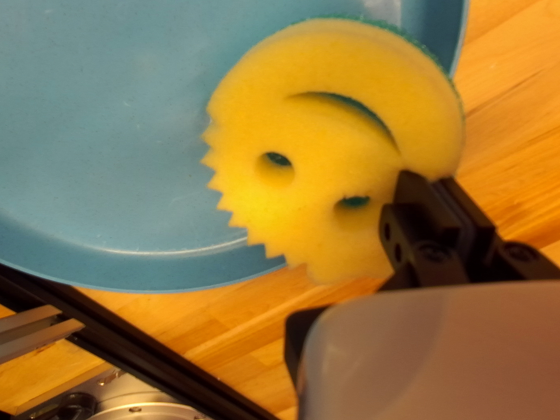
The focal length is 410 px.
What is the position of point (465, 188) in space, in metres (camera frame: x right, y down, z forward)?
(0.110, -0.013, 0.251)

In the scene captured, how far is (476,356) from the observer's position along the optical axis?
68 millimetres

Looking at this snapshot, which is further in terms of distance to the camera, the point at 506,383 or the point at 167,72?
the point at 167,72

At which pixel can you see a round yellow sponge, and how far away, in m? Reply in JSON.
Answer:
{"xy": [353, 77], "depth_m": 0.132}

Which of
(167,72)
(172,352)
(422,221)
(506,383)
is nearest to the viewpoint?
(506,383)

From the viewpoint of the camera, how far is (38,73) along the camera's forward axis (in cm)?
16.8

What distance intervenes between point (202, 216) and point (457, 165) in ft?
0.434

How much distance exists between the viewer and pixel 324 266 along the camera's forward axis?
17.7cm

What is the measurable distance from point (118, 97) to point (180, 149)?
0.037m

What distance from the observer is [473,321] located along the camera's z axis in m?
0.074

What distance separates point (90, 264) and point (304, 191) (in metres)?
0.135

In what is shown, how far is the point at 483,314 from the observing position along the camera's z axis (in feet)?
0.246

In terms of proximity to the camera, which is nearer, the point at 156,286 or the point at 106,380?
the point at 156,286

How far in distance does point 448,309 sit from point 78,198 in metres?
0.190

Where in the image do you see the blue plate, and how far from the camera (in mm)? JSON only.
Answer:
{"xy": [81, 140], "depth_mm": 190}

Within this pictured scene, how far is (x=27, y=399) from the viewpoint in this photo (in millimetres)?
313

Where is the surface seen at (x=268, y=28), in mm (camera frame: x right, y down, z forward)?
(-5, -77, 174)

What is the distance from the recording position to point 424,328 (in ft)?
0.237

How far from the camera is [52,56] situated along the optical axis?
165 mm
